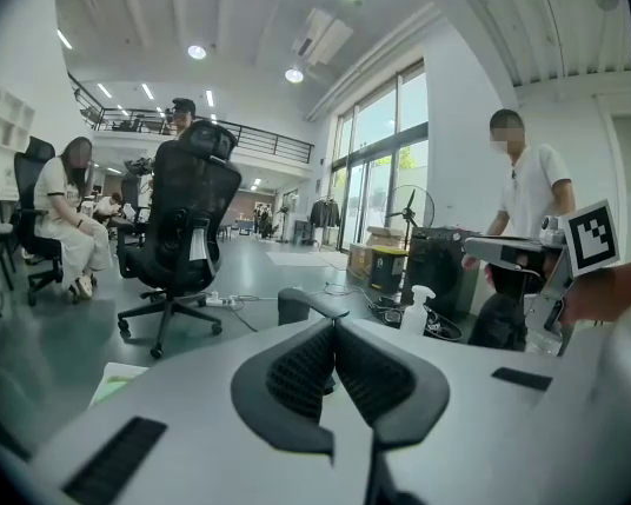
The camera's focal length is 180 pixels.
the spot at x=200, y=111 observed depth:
15.2ft
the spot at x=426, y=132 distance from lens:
7.9ft
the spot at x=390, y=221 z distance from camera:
11.4ft
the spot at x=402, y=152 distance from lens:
10.3ft
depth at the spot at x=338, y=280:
8.6ft
